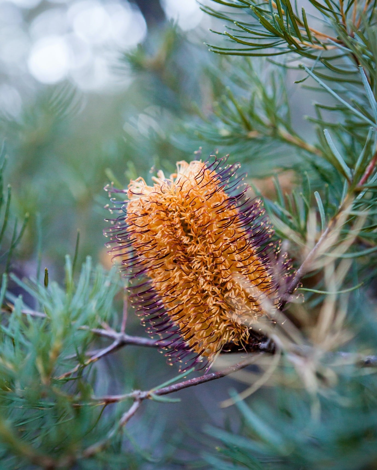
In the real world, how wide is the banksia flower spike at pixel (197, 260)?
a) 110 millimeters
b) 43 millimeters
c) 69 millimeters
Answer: c
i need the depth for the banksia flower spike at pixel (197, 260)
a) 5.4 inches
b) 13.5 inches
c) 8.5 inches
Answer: c
